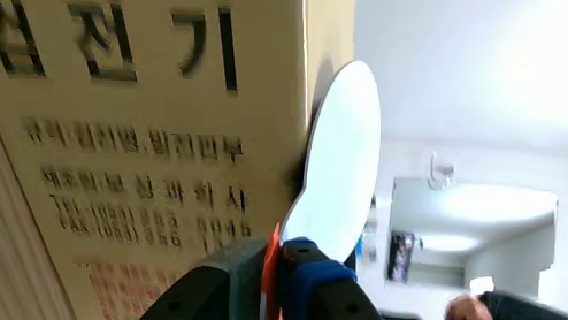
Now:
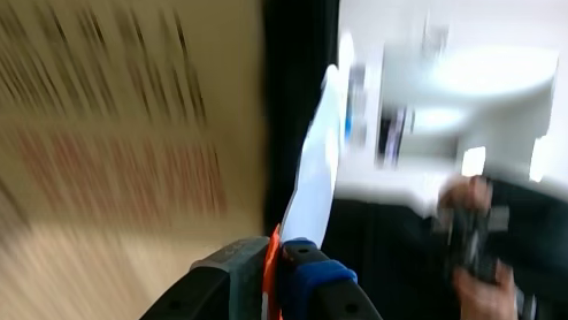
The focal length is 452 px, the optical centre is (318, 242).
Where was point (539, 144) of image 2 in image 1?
[545, 277]
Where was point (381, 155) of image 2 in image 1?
[390, 274]
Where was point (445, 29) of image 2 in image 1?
[450, 168]
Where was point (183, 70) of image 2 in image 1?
[241, 225]
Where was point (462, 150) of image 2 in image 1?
[469, 279]
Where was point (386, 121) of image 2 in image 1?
[396, 247]
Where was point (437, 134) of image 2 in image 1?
[444, 262]
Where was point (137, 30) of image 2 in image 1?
[210, 196]
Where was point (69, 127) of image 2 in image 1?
[139, 260]
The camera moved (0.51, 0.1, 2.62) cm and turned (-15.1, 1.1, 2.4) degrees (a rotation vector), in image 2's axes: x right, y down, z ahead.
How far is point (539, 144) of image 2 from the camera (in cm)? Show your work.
Match in image 1: (545, 277)
Lens distortion: small
Corrected for the turn = (545, 277) rotated by (15.1, -1.1, -2.4) degrees = (537, 148)
Shift in y = 148 - 144 = 4 px, too small to triangulate
Depth: about 239.1 cm
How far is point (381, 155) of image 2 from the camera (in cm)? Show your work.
Match in image 1: (390, 274)
Lens distortion: small
Corrected for the turn = (390, 274) rotated by (15.1, -1.1, -2.4) degrees = (381, 151)
Shift in y = 151 - 155 = -4 px, too small to triangulate
Depth: about 257.4 cm
